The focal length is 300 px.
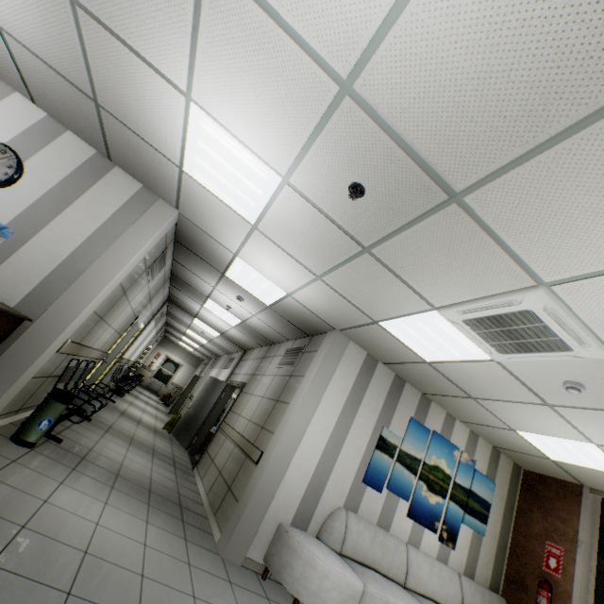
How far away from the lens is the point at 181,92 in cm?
247

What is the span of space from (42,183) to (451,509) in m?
7.70

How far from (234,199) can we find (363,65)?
1981 millimetres

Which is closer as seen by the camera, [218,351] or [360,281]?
[360,281]

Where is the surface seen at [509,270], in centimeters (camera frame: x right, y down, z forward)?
(159, -24, 232)

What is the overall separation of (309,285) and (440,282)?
1.78m

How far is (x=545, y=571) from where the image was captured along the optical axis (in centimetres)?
499

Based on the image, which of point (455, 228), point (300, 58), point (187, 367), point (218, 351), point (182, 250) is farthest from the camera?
point (187, 367)

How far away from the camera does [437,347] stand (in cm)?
382

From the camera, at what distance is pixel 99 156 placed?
3973 millimetres

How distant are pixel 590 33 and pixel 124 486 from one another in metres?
5.63

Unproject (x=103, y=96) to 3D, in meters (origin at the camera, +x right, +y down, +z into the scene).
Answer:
(-1.96, -2.03, 2.99)

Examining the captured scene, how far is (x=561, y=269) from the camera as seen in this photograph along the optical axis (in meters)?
2.10

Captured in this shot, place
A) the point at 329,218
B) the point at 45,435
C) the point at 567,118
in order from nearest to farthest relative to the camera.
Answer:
1. the point at 567,118
2. the point at 329,218
3. the point at 45,435

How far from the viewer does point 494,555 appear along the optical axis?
5.37 metres

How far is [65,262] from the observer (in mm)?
3582

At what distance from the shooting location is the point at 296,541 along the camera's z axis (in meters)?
3.64

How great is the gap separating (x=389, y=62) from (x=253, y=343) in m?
7.74

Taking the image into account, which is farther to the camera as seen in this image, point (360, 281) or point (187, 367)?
point (187, 367)

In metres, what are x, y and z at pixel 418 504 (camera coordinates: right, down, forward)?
(1.89, 3.29, 4.91)

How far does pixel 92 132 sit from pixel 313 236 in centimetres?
301

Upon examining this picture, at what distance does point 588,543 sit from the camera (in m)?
4.86

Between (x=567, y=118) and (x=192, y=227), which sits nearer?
(x=567, y=118)
